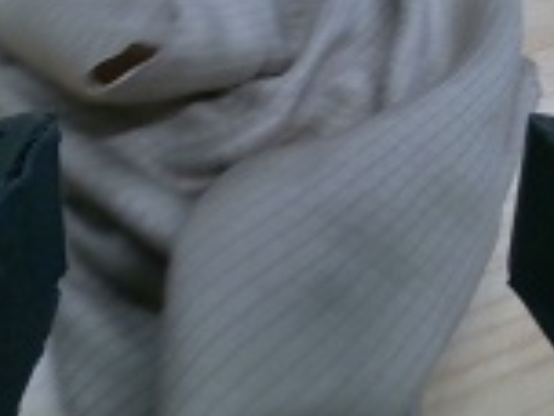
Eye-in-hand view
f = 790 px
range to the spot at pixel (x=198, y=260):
114 mm
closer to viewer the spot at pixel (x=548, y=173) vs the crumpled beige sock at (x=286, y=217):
The spot at pixel (x=548, y=173)
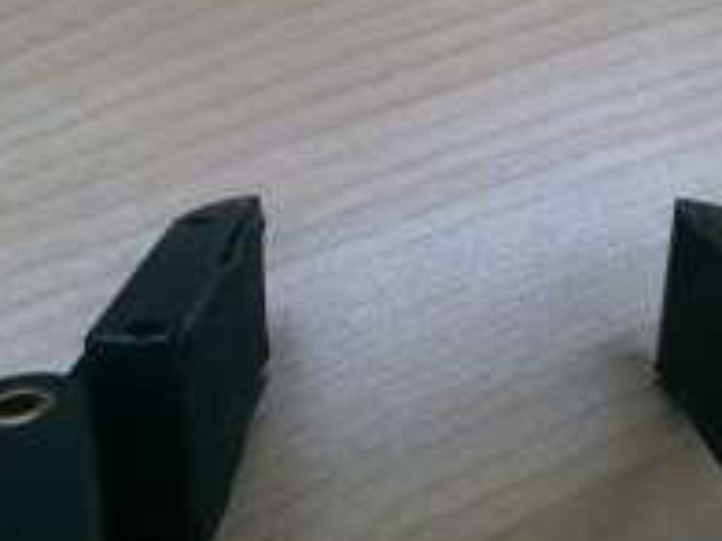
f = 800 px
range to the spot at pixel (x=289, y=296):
114 mm
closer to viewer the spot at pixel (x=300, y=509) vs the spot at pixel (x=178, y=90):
The spot at pixel (x=300, y=509)
